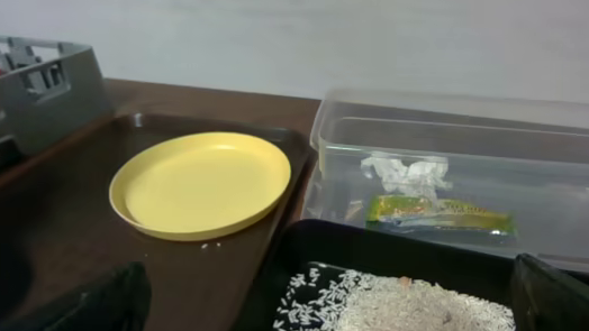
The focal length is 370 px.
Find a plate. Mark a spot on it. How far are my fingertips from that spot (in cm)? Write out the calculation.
Where the fingertips would meet: pixel (320, 290), depth ≈ 9.5 cm
Plate: pixel (201, 185), depth ≈ 39.9 cm
Forward = object depth - fingertip depth = 39.9 - 9.5 = 30.4 cm
Right of the fingertips ≈ -13.1 cm
Down from the fingertips ≈ -0.3 cm
Distance = √(forward² + right² + down²) = √(30.4² + (-13.1)² + (-0.3)²) = 33.1 cm
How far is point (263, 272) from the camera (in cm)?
27.1
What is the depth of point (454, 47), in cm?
52.9
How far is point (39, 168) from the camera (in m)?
0.426
